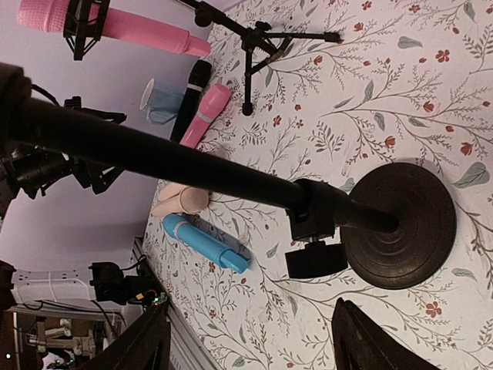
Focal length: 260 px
### Would rotating the camera to the left push the pink microphone @ [45, 15] further from the centre of view?
no

### The pink microphone @ [45, 15] lands on which side, right or left, if the image is flipped top-to-bottom?
left

